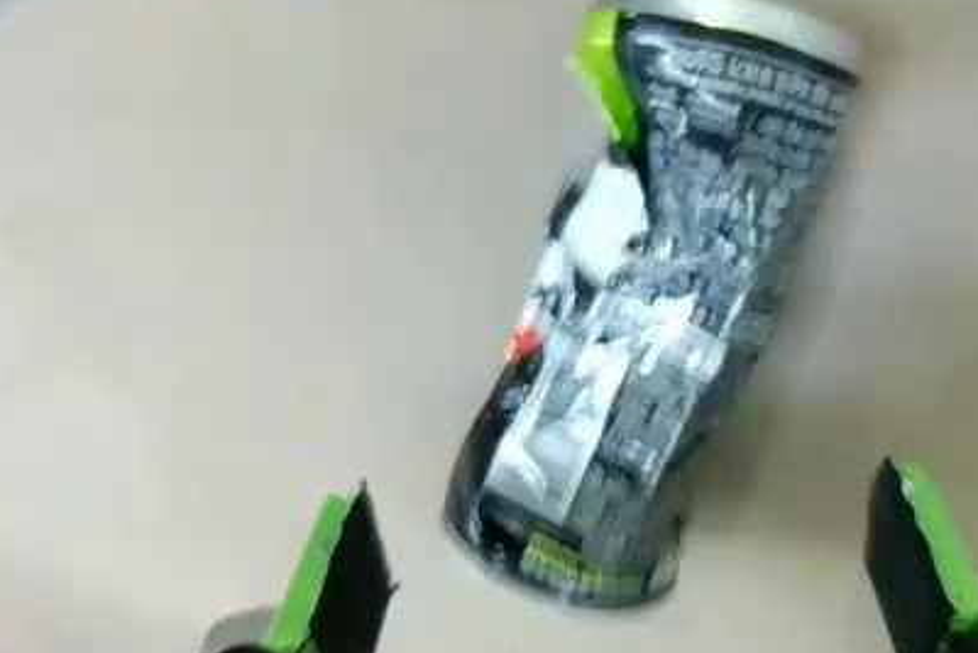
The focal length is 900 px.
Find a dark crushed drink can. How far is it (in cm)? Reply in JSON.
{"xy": [724, 89], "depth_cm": 13.8}
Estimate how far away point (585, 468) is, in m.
0.156
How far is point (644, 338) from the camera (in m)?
0.152
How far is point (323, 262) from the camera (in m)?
0.228
